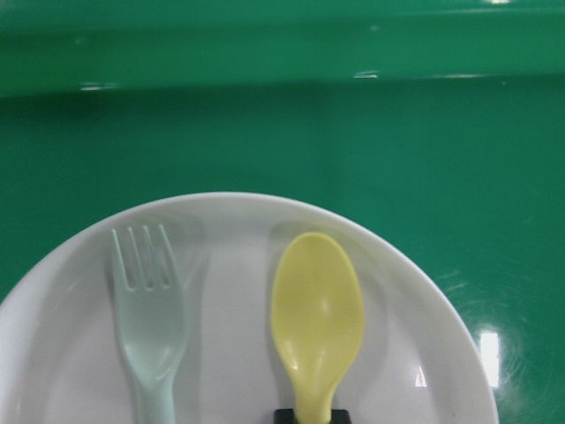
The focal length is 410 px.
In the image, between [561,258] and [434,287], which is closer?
[434,287]

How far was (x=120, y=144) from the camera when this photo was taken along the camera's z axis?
6.20 inches

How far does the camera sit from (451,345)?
0.145m

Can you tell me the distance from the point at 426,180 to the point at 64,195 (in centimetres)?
14.1

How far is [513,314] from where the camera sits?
0.162 m

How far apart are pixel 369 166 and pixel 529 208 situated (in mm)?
65

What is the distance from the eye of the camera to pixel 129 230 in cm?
14.4

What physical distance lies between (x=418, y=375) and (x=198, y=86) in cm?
13.8

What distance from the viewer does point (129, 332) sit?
15.0cm

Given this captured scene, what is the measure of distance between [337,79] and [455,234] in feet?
0.248

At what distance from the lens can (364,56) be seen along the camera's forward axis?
0.144 m

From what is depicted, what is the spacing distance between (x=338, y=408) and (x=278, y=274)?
57 mm

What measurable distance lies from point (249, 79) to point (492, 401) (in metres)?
0.142

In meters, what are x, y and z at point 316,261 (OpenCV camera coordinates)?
(0.012, 0.018, 0.150)

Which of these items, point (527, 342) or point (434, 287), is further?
point (527, 342)

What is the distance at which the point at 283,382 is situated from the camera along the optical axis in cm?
15.6

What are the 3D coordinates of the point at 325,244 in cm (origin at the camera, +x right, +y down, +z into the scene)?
(1.6, 1.1, 15.0)

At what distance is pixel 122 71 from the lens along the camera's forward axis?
0.145 meters

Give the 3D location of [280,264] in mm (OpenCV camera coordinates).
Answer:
(-1, 19, 151)

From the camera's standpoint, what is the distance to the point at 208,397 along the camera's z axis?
0.156 m
